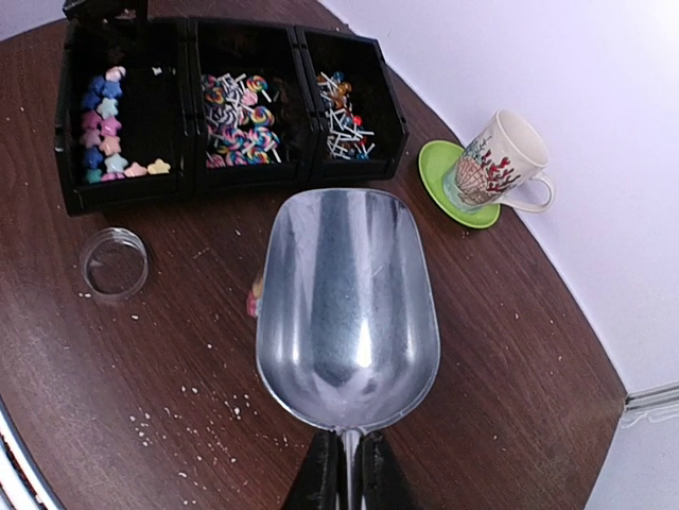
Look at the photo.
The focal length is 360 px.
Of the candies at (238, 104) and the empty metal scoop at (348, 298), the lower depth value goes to the empty metal scoop.
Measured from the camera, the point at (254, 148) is 0.37 m away.
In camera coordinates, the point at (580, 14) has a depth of 0.35 m.
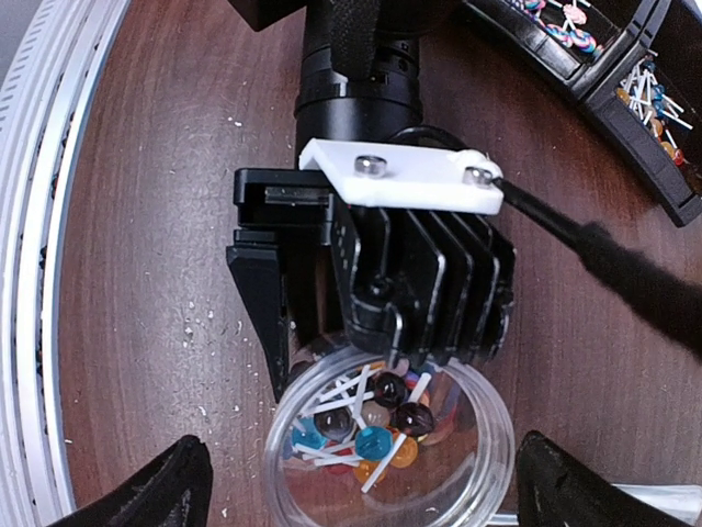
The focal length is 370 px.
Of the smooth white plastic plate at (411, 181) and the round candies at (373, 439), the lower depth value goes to the smooth white plastic plate.
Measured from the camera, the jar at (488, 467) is 0.08 m away.
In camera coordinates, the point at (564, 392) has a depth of 0.20 m.
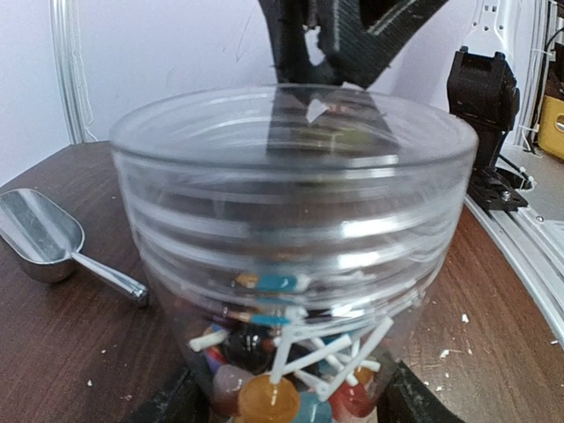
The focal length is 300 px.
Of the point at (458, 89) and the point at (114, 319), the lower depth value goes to the point at (114, 319).
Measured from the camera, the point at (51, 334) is 0.14 m away.
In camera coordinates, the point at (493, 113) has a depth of 0.26 m.
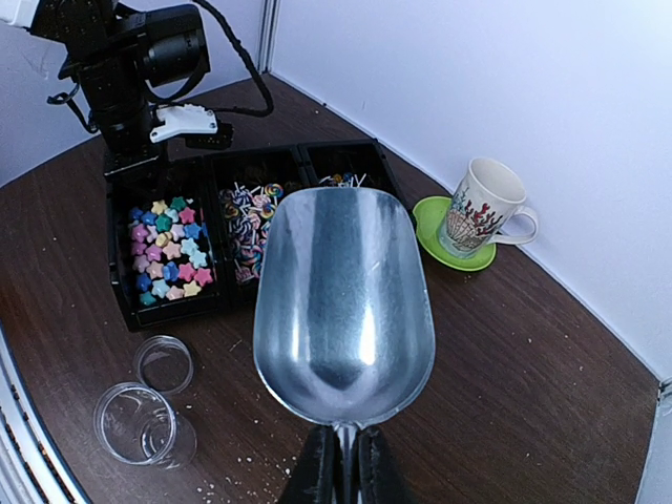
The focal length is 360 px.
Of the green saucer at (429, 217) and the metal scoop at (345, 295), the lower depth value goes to the metal scoop.
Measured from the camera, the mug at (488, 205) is 0.44 m away.
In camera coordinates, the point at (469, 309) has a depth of 0.48 m.
